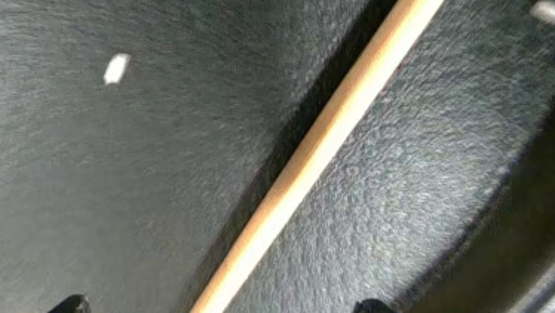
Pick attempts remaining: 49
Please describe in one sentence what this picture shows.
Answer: The picture shows a thin, light-brown stick lying diagonally across a dark, textured surface, with a small white fleck to its left and blurred dark shapes near the edges.
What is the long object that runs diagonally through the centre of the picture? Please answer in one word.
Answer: Stick
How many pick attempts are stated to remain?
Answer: There are 49 pick attempts remaining.
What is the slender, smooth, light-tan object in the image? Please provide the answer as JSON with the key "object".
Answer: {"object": "wooden stick"}
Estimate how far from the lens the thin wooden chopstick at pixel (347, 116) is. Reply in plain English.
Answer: Looks like 11.0 centimeters.
